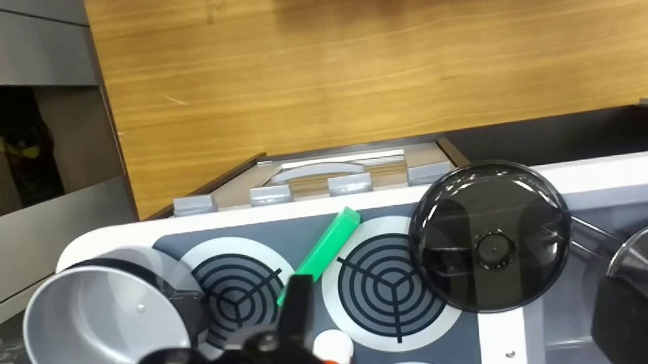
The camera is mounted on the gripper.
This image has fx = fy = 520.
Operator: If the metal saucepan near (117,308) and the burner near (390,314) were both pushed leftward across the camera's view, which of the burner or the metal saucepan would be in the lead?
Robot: the metal saucepan
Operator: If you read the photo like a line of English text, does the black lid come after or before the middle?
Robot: after
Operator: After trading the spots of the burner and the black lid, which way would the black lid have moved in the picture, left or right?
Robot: left
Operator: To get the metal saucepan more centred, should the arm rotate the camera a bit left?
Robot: yes
